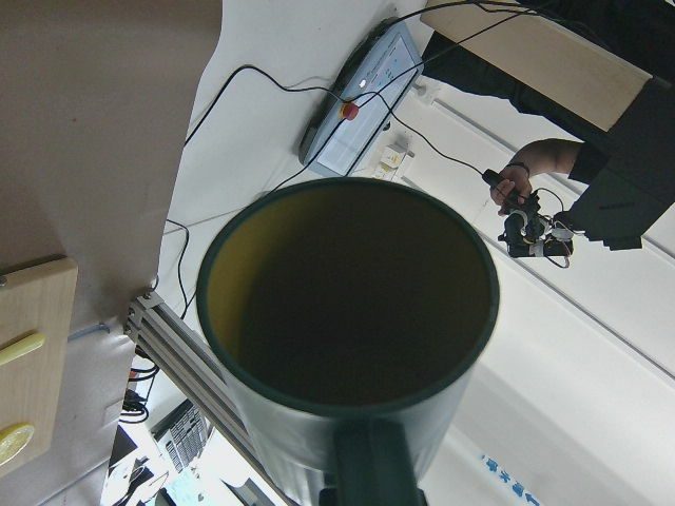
Report the depth value at point (x=210, y=320). [mm] Return JSON.
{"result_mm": 127}

Point (x=610, y=98) or point (x=463, y=283), farther from camera? Return JSON.
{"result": "point (x=610, y=98)"}

If I'm looking through this camera, how far away is point (x=583, y=291) (mm)? Return JSON.
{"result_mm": 2158}

Measure how far point (x=74, y=62) and point (x=583, y=291) are from each other. [mm] Return JSON.
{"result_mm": 2230}

Could you tell me how far apart point (x=335, y=192) and point (x=463, y=283) really are (mm)? Return JSON.
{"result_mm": 47}

Which of point (x=74, y=62) or point (x=517, y=161) is the shorter distance from the camera? Return JSON.
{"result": "point (x=74, y=62)"}

How far is point (x=335, y=192) from where the picture was taken (mm)? Return JSON.
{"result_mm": 151}

what's the real distance point (x=610, y=98) to point (x=517, y=161)
[mm] Return JSON.
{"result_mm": 452}

